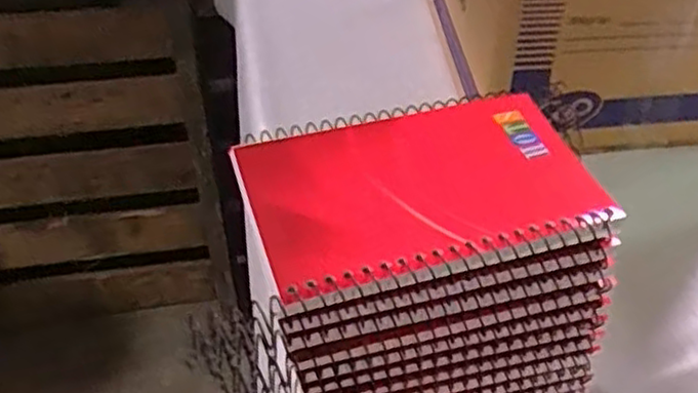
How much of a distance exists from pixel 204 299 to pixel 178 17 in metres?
0.532

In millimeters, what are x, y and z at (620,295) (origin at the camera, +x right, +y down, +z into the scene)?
(193, 70, 503)

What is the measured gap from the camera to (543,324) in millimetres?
290

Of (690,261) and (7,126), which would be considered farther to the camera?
(7,126)

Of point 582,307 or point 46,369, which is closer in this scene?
point 582,307

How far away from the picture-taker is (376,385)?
292mm

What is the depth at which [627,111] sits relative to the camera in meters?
0.578

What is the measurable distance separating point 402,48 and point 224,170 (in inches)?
23.85

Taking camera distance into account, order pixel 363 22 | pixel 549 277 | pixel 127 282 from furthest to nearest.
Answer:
pixel 127 282 → pixel 363 22 → pixel 549 277

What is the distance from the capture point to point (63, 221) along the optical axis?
1.353m

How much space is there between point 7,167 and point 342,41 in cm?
74.8

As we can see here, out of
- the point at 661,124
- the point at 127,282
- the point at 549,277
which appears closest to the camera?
the point at 549,277

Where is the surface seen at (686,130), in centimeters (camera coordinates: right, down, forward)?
(29.0, -5.6, 60.2)

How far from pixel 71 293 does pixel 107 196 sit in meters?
0.210

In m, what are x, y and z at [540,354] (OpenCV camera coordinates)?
(0.082, 0.068, 0.306)

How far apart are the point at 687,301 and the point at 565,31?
215mm

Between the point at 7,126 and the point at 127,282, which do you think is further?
the point at 127,282

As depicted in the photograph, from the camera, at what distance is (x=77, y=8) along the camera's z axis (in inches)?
49.58

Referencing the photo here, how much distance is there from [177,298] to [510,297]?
4.046 feet

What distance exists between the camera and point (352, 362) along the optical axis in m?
0.275

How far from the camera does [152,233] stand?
1.389m

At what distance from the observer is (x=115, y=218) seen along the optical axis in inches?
53.99

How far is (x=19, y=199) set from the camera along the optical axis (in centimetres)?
131.1
